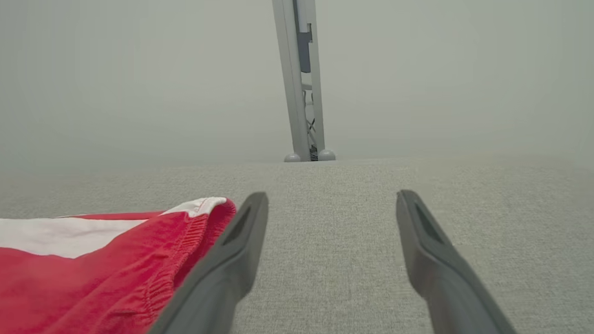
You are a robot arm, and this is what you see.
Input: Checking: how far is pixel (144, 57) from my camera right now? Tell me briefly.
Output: Its depth is about 64.7 centimeters.
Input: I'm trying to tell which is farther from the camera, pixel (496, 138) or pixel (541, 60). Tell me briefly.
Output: The more distant is pixel (496, 138).
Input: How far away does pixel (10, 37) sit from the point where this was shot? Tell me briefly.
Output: I'd say 64.7 centimeters.
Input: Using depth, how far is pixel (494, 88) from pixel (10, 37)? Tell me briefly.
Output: 95.4 centimeters
